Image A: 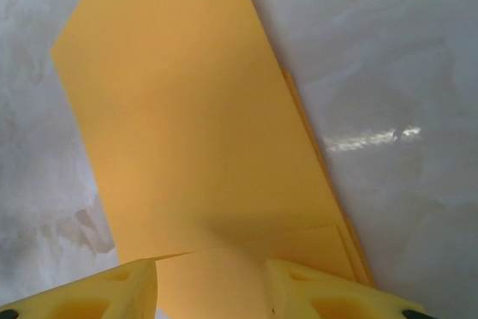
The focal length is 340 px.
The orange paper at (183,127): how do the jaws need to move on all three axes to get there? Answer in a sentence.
In gripper coordinates, the offset from the fingertips to the orange paper at (183,127) is 9 mm left, 30 mm up and 34 mm forward.
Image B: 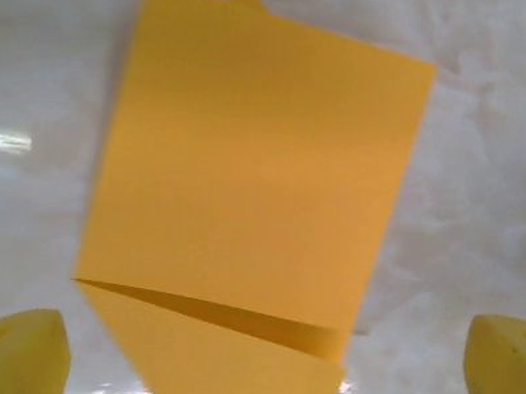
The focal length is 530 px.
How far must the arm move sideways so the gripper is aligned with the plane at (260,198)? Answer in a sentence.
Measured sideways from the fingers, the position of the plane at (260,198) is 2 mm left.
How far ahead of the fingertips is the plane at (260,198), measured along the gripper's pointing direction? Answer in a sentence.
Measured along the approach axis, the fingertips are short of the plane at (260,198) by 70 mm.
